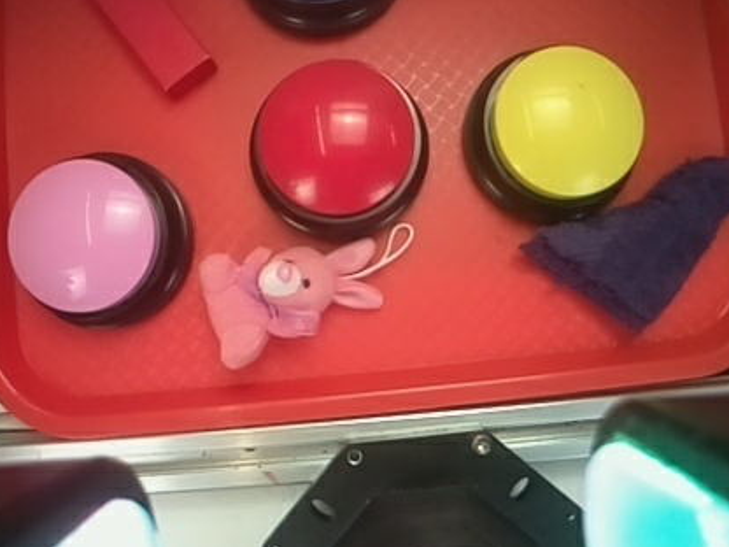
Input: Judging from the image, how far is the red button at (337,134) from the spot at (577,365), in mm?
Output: About 160 millimetres.
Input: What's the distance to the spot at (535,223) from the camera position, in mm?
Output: About 289 millimetres.
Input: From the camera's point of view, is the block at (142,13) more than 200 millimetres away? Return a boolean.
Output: True
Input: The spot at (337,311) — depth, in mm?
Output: About 288 millimetres.
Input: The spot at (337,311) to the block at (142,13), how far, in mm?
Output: About 179 millimetres.
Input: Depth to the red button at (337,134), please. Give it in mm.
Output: About 261 millimetres.
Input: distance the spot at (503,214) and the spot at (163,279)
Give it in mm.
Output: About 169 millimetres.
